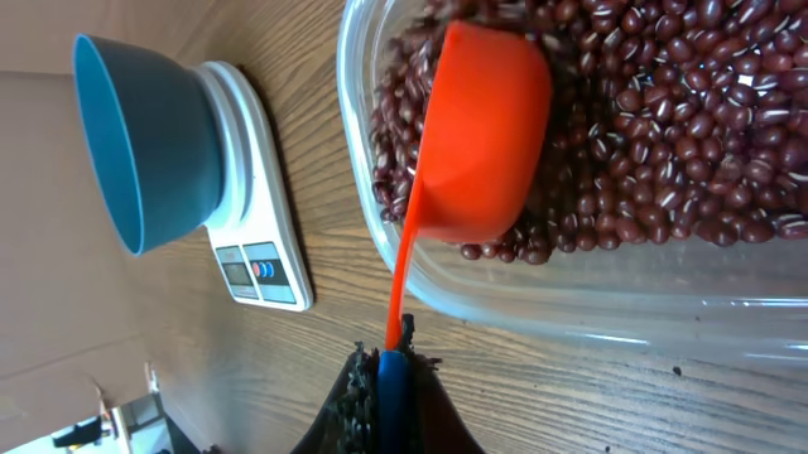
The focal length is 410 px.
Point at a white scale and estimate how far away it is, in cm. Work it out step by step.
Pixel: (250, 232)
Edge pixels: (208, 61), (271, 307)
Span in the image = √((271 − 208)² + (307 − 61)²) = 254 px
Real span ≈ 21.4 cm
Distance = focal length × real span ÷ span in the image = 410 × 21.4 ÷ 254 = 34.5 cm
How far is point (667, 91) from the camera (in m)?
0.121
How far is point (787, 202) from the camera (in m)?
0.101
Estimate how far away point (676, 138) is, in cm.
12.0
